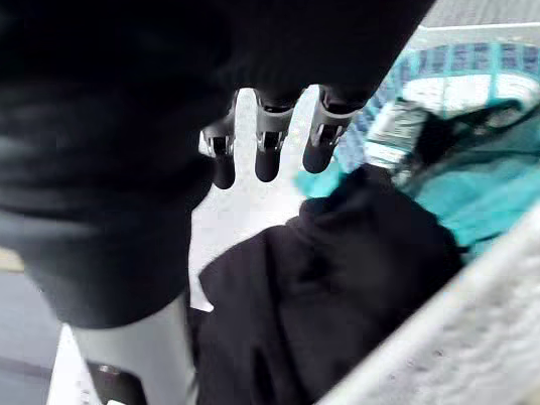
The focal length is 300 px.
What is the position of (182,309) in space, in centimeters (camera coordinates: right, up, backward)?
(-2.2, -2.7, -7.3)

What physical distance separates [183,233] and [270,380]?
0.114 m

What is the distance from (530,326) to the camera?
0.404ft

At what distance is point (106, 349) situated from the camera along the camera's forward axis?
6.4 cm

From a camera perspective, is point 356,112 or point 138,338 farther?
point 356,112

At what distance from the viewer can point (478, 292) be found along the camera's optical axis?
0.100 metres

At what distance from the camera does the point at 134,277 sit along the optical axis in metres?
0.060

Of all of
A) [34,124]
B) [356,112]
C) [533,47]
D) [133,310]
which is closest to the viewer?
[34,124]

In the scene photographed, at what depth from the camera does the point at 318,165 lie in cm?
16.4

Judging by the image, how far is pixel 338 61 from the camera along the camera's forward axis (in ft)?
0.244

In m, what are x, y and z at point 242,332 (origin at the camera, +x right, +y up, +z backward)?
(-0.014, -0.066, -0.153)

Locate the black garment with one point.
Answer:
(330,285)

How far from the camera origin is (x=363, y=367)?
108 millimetres

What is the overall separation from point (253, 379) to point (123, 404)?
0.089 meters

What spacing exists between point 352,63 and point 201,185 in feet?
0.155

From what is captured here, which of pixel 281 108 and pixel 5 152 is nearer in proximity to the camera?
pixel 5 152

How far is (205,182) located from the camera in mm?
65

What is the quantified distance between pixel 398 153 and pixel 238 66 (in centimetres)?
17.6
